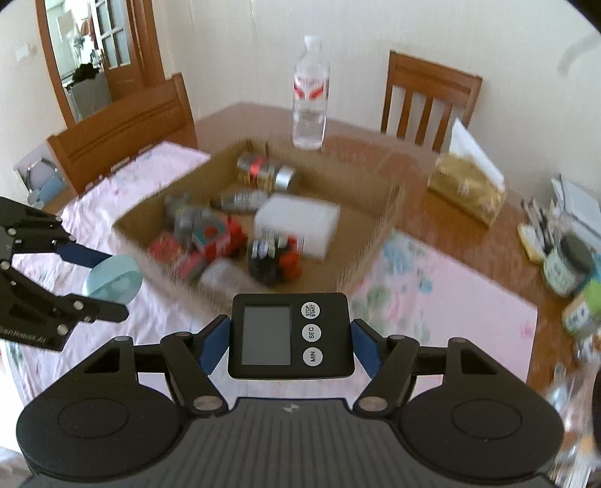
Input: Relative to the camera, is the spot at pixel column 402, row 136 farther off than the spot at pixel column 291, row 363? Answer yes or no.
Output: Yes
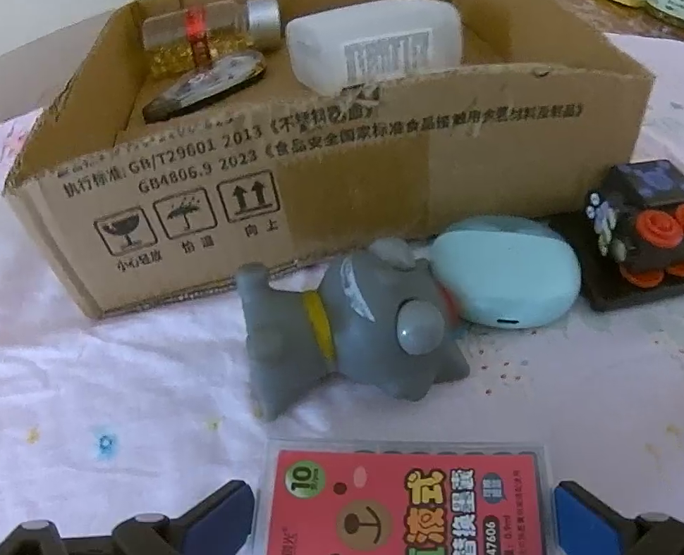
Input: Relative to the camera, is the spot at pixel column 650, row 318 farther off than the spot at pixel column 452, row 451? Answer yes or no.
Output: Yes
